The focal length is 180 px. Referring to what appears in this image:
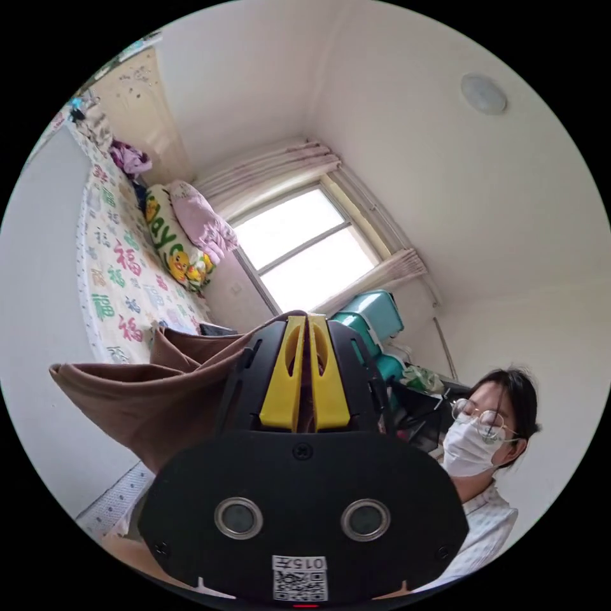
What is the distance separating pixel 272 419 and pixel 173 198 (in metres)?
1.726

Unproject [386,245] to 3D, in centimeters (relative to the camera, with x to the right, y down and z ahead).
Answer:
(104.4, -87.2, 213.5)

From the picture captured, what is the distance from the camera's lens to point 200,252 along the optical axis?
114.1 cm

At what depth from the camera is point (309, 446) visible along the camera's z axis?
0.048m

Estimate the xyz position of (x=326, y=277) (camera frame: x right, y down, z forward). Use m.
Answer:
(0.226, -0.410, 2.073)

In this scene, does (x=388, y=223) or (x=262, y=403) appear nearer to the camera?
(x=262, y=403)

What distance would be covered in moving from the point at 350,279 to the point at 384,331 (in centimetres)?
95.7

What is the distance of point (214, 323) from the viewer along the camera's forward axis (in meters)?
1.537

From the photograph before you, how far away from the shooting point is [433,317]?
220.3cm

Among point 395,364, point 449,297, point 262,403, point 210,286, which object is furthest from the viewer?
point 449,297

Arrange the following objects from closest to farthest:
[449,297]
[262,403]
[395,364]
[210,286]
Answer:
[262,403] → [395,364] → [210,286] → [449,297]

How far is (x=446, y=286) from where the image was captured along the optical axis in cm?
198.1

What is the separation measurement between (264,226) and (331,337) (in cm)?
221.0

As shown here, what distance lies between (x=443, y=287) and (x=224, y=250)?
2.678 meters

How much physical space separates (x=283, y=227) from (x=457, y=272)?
2229 mm

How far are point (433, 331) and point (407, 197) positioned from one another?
1.814 meters

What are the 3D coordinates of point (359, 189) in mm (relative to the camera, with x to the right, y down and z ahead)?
(701, -1634, 2010)

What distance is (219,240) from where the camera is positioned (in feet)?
4.069

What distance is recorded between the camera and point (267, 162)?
164.4 centimetres

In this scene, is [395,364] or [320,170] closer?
[395,364]

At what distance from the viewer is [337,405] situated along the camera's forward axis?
0.217 feet

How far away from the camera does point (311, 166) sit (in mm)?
1790

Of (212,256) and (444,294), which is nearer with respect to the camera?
(212,256)
